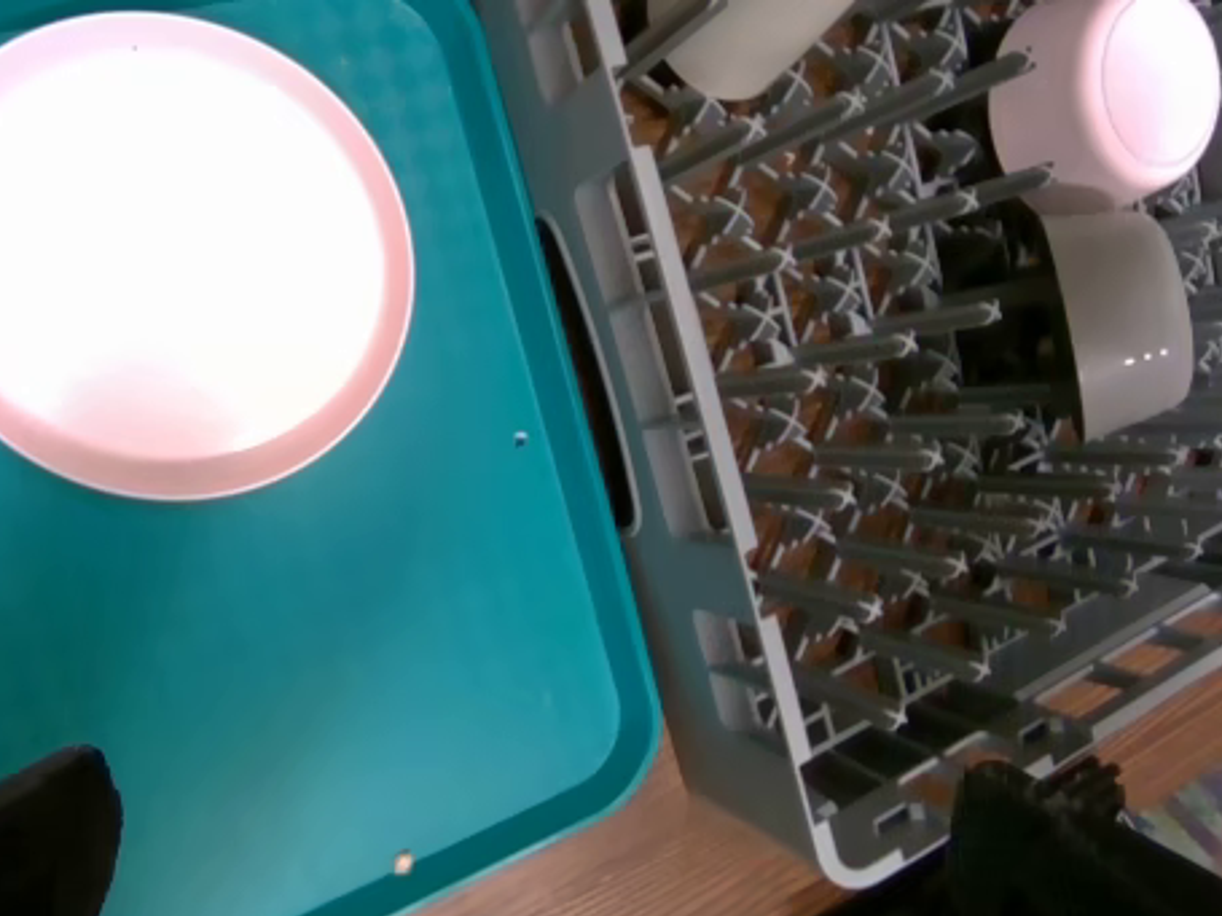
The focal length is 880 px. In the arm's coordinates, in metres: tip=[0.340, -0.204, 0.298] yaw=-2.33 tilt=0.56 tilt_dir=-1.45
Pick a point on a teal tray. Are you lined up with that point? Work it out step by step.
Teal tray: pixel (334, 648)
Where the gripper would land: (271, 536)
Offset right in the picture ≈ 0.026 m
Offset up in the picture ≈ -0.051 m
Picture right, in the arm's axes = (cos(yaw), sin(yaw)) = (cos(-2.33), sin(-2.33)) = (-0.688, -0.725)
Picture up, in the arm's axes = (-sin(yaw), cos(yaw)) = (0.725, -0.688)
Move = offset right × picture right + offset up × picture up = 0.026 × (-0.688, -0.725) + (-0.051) × (0.725, -0.688) = (-0.055, 0.016) m
Goal = tip + move = (0.340, -0.204) + (-0.055, 0.016) = (0.285, -0.188) m
Distance to move = √((-0.055)² + 0.016²) = 0.057 m
Lined up (within 0.02 m)? 0.057 ≥ 0.02, so no
